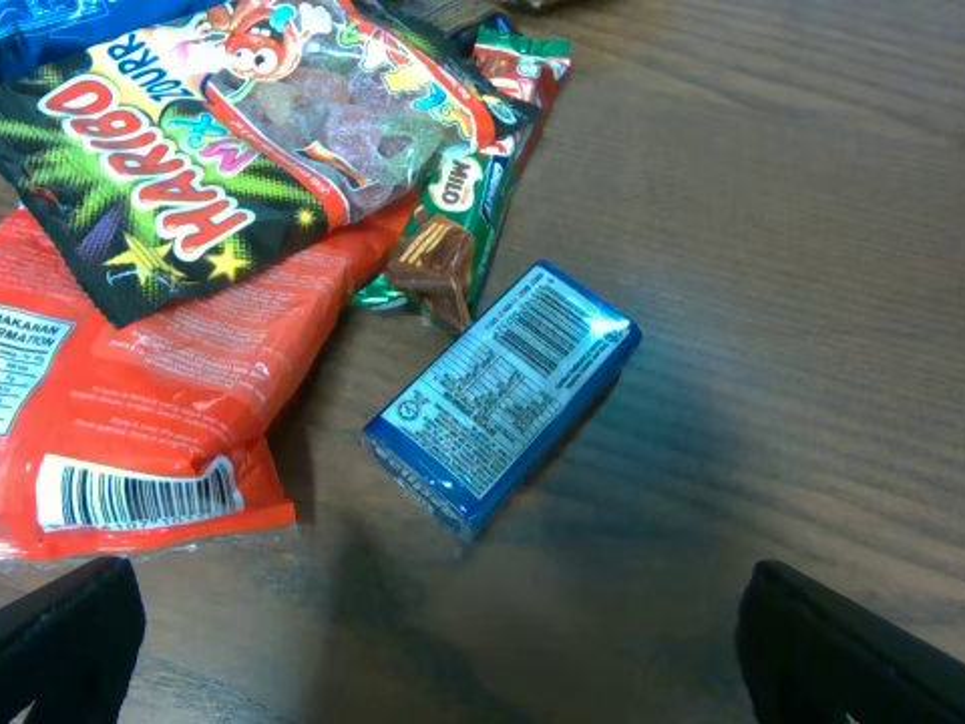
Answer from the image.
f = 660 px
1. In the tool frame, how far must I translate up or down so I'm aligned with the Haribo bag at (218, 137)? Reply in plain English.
The up/down move of the end effector in its own frame that lines it up with the Haribo bag at (218, 137) is 0.046 m up.
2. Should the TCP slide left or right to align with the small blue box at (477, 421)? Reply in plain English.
To grasp the small blue box at (477, 421), the jaws have to slide right.
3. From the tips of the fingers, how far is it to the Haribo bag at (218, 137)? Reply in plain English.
The Haribo bag at (218, 137) lies roughly 0.162 m from the fingertips.
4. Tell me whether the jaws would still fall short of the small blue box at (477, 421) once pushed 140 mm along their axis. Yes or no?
No
